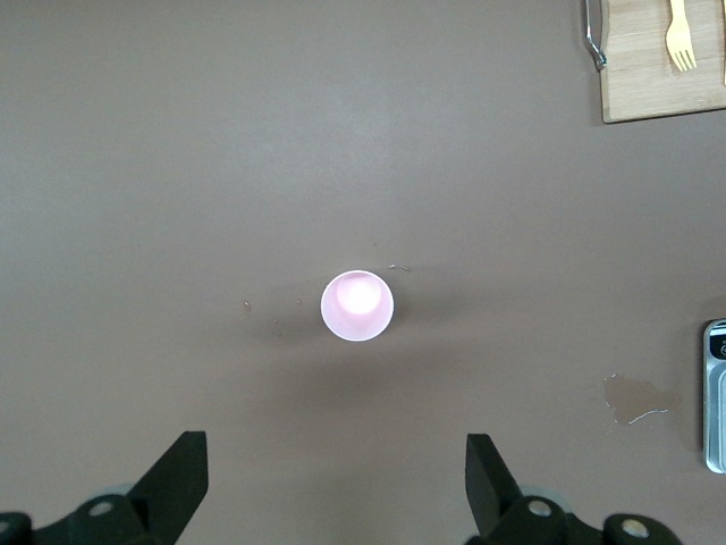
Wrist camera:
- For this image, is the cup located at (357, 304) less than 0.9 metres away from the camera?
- Yes.
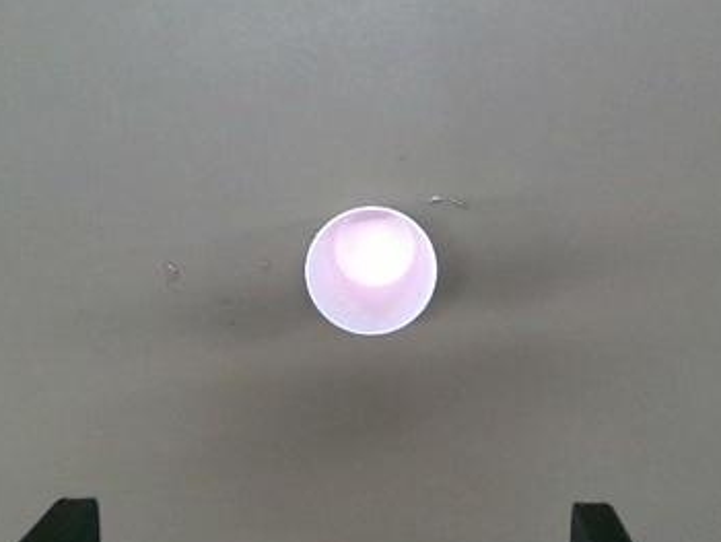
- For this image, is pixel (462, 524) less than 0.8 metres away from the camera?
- Yes.
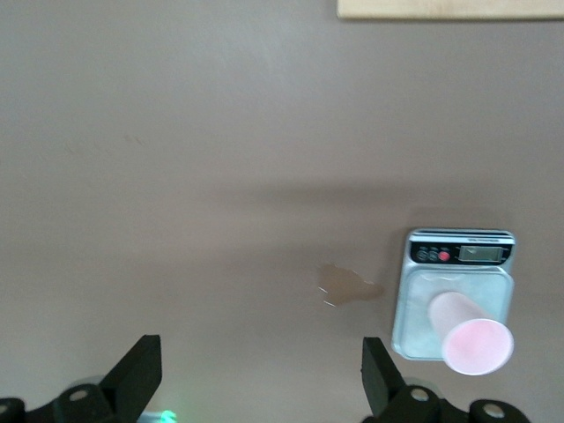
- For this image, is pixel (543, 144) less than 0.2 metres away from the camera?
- No.
